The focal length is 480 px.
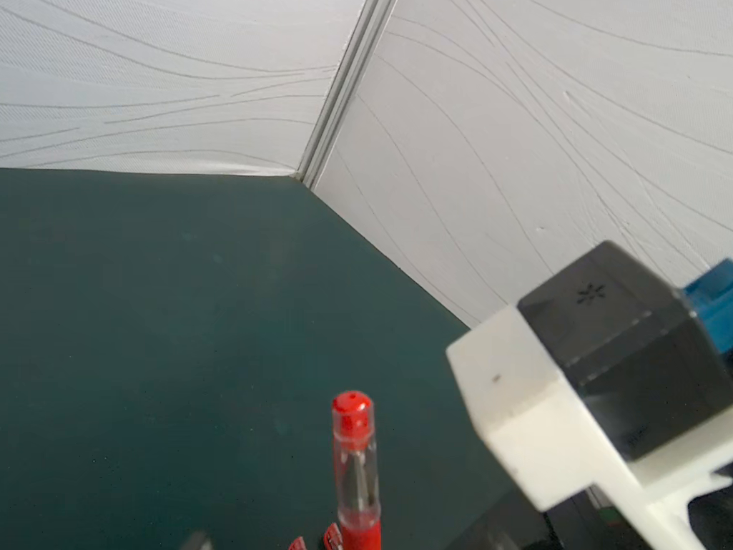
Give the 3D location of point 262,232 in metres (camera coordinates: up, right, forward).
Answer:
(0.050, -0.136, 0.612)

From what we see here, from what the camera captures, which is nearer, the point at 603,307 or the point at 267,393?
the point at 603,307

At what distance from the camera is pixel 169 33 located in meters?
0.539

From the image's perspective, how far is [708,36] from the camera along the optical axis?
1.776 feet

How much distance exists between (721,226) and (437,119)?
37.9 cm

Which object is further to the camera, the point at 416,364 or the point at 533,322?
the point at 416,364

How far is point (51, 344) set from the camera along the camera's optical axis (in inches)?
13.05

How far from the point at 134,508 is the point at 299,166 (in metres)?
0.649

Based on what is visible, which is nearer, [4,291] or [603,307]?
[603,307]

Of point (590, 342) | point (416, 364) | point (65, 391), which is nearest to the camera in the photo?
point (590, 342)

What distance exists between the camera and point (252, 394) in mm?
390

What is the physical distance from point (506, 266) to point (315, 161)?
0.369m

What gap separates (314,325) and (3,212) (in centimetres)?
30.1

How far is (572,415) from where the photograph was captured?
9.5 centimetres

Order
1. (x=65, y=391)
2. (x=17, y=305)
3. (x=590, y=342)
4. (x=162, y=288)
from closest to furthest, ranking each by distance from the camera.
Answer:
(x=590, y=342)
(x=65, y=391)
(x=17, y=305)
(x=162, y=288)

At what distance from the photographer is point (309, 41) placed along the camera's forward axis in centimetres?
70.8

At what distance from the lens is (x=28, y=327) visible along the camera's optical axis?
33.3 centimetres

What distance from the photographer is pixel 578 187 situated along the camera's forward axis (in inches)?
24.80

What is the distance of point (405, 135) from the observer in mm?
768

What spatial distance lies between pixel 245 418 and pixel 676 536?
0.311m

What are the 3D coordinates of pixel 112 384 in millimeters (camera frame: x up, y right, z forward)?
(-73, -182, 331)

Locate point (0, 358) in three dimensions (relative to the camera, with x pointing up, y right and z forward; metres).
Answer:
(-0.052, -0.243, 0.304)

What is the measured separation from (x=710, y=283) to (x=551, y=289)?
1.27 inches
